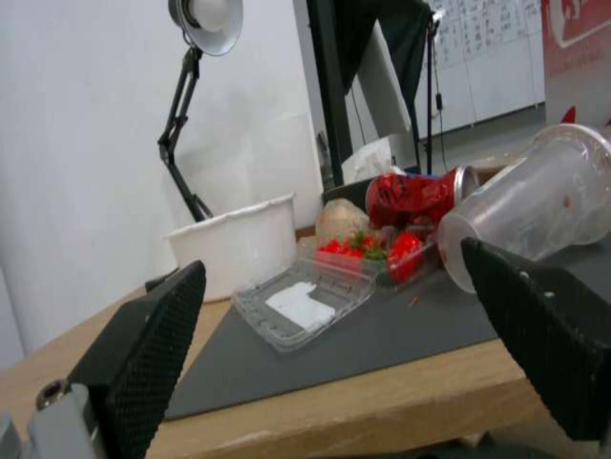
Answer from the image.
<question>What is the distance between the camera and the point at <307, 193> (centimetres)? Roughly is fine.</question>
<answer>80</answer>
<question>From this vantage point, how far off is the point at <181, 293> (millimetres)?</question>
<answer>100</answer>
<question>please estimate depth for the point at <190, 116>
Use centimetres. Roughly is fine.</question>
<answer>83</answer>
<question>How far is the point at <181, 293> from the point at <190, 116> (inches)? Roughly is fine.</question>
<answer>32</answer>
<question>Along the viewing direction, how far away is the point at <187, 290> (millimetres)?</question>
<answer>104</answer>
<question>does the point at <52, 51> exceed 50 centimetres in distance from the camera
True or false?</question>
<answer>true</answer>
